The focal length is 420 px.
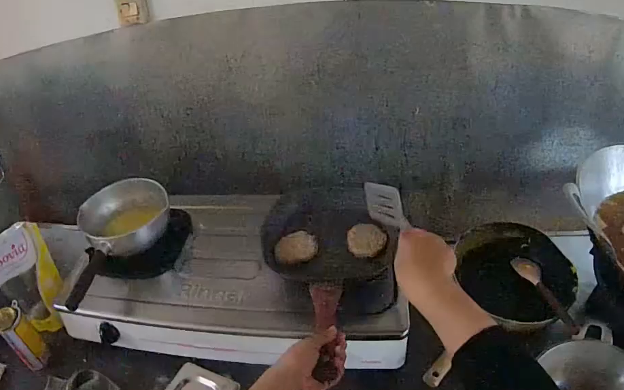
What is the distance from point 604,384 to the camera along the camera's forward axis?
0.546 meters

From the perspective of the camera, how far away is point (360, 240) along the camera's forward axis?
0.757m

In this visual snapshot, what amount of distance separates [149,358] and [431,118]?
0.811m

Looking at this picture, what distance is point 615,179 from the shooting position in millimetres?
735

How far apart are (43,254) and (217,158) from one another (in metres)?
0.506

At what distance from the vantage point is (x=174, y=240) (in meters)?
0.852

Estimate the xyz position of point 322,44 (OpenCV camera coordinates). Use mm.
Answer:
(26, -335, 892)

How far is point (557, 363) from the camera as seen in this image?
60.1cm

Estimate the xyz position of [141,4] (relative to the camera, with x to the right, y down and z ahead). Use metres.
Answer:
(-0.381, -0.428, 0.813)

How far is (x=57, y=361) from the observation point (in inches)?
27.90

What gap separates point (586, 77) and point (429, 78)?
40.8 centimetres

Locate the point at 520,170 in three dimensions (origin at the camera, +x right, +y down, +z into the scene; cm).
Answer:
(55.1, -6.3, 100.9)

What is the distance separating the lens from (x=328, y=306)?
0.616 meters

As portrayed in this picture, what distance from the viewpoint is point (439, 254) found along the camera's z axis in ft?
1.642

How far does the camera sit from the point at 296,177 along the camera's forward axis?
3.557 ft

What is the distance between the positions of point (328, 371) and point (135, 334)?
42.2 cm

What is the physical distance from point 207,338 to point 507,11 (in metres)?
0.905

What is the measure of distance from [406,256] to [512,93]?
606mm
